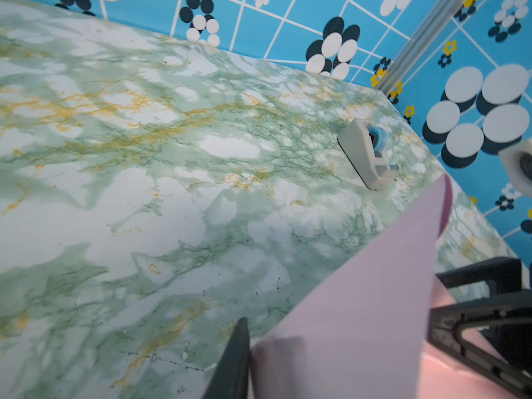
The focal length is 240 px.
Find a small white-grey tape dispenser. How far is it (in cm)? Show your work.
Location: (362, 138)
Edges: (351, 122), (390, 182)
Apparent span = sqrt((390 - 351)**2 + (182 - 122)**2) = 72 px
Real span ~ 11.6 cm
Distance from the camera = focal length * real span / apparent span = 240 * 11.6 / 72 = 38.7 cm
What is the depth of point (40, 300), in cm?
16.9
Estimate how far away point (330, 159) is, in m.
0.414
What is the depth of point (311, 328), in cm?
7.0
